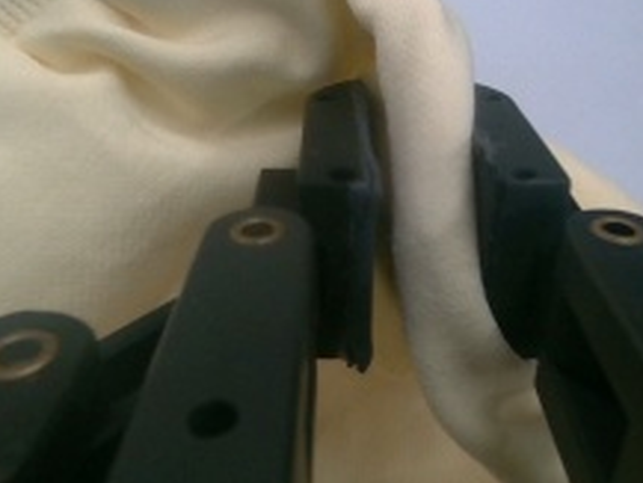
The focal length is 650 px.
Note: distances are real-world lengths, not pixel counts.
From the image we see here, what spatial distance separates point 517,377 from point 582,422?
2.0 centimetres

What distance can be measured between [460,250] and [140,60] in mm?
75

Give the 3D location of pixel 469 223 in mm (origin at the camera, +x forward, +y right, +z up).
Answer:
(96, 22, 3)

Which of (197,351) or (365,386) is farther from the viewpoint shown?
(365,386)

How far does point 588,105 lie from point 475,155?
132mm

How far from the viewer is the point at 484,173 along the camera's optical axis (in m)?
0.093

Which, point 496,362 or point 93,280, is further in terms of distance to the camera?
point 93,280

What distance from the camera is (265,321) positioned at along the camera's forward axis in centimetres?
6.6

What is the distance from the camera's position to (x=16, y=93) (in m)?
0.130

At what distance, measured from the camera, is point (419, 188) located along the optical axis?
96mm

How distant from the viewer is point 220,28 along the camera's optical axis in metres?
0.126

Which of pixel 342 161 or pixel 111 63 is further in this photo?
pixel 111 63

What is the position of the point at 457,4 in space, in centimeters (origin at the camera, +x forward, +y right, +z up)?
(21.3, 4.7, 8.1)

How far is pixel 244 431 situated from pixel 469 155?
2.41 inches

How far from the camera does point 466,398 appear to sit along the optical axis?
0.096 m

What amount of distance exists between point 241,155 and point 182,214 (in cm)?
1.6

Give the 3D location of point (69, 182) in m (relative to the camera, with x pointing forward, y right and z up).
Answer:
(0.125, -0.048, 0.011)

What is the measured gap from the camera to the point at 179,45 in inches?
5.05

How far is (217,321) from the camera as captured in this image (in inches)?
2.60

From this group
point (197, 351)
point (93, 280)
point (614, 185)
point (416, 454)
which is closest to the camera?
point (197, 351)

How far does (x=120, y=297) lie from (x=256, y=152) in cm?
3.8

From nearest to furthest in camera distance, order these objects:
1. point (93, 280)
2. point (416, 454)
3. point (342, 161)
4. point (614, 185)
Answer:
point (342, 161) < point (93, 280) < point (416, 454) < point (614, 185)

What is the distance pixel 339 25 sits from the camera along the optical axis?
0.118 metres
